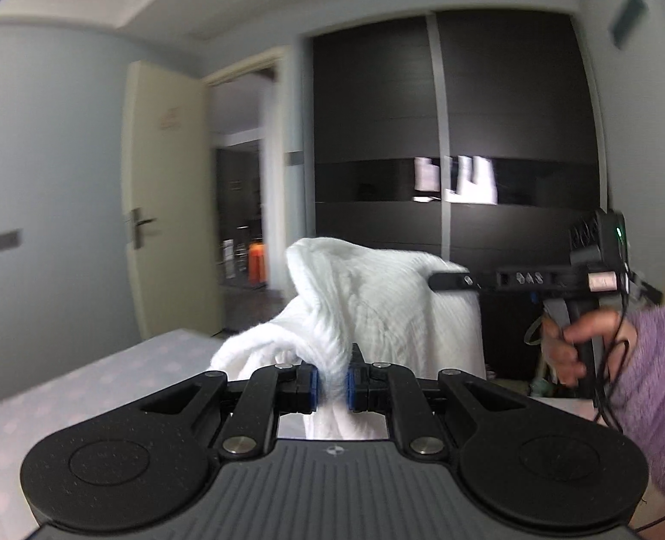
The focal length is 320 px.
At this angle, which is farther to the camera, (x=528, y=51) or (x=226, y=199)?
(x=226, y=199)

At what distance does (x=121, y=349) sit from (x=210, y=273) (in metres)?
0.880

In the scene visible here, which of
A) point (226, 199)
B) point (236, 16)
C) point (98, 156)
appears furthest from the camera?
point (226, 199)

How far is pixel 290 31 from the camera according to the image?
1726 mm

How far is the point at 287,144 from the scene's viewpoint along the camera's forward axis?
1877 mm

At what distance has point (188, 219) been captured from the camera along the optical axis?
2.031 meters

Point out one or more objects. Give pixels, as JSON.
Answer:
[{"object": "fuzzy purple sleeve", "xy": [646, 375]}]

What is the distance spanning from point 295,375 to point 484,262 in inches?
65.19

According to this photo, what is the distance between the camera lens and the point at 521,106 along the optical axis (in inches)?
51.30

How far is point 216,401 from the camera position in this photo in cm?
8.3

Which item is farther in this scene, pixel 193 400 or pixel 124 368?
pixel 124 368

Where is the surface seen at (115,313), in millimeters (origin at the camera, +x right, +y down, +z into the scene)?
(-1290, 245, 1596)

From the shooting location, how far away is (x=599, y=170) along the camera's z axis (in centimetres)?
116.9

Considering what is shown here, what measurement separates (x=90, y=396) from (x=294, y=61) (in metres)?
2.097

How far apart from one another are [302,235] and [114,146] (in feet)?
4.330

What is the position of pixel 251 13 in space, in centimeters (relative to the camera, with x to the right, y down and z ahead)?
(-56.4, -179.3, 166.8)

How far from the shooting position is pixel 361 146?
68.81 inches

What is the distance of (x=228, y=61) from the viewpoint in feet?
6.451
